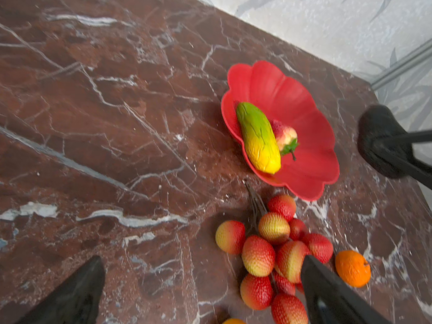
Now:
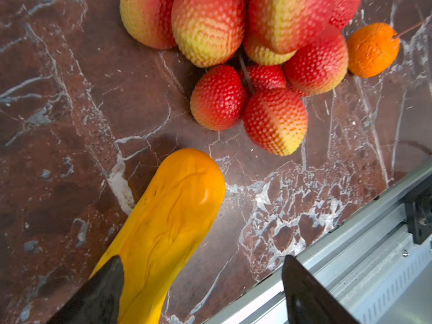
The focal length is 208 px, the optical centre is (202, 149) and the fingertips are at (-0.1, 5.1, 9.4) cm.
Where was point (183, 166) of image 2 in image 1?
out of view
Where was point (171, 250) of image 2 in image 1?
out of view
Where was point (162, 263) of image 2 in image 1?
out of view
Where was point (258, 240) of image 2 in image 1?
out of view
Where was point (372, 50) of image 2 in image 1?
[351, 270]
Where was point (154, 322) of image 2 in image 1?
out of view
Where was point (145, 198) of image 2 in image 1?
out of view
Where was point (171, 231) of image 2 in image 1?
out of view
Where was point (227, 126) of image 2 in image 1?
[260, 308]
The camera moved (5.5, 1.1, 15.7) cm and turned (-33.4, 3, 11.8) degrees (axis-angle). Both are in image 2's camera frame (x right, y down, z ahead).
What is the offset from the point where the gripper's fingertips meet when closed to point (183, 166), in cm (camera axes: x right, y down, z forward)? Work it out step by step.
Same point in image 1: out of view, so can't triangulate
Estimated depth ≈ 12.0 cm
Right of the camera = (x − centre x) × depth ÷ focal length = (183 − 202) × 12.0 ÷ 208 = -1.1 cm
Down from the camera = (y − centre y) × depth ÷ focal length = (166 − 149) × 12.0 ÷ 208 = 1.0 cm
Offset = (right, down, depth) − fingertips = (-1.1, 1.0, 12.0) − (-0.1, 5.1, 9.4) = (-1.0, -4.1, 2.6) cm
Is that point where the fingertips would close? no
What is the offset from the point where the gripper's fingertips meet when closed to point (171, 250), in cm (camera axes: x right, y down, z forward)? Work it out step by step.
Same point in image 1: out of view, so can't triangulate
Estimated depth ≈ 10.7 cm
Right of the camera ≈ -1.6 cm
Down from the camera ≈ 4.9 cm
Offset = (right, down, depth) − fingertips = (-1.6, 4.9, 10.7) − (-0.1, 5.1, 9.4) = (-1.5, -0.2, 1.3) cm
Is that point where the fingertips would close? maybe
